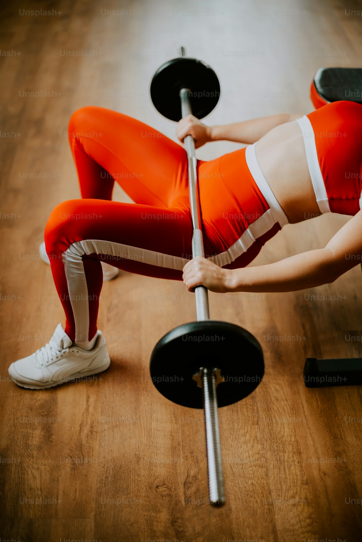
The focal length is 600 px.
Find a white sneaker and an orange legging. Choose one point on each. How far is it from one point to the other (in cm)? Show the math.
White sneaker: at (59, 362), depth ≈ 183.6 cm
Orange legging: at (149, 214), depth ≈ 161.0 cm
Gap across the image ≈ 51.6 cm
Depth gap = 183.6 − 161.0 = 22.6 cm
Total distance = √(gap across the image² + depth gap²) = √(51.6² + 22.6²) = 56.3 cm
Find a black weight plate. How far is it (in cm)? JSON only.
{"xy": [207, 353], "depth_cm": 136.6}
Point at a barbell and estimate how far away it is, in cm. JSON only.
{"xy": [201, 343], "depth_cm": 132.8}
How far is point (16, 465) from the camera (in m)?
1.703
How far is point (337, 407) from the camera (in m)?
1.833
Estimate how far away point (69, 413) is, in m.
1.812
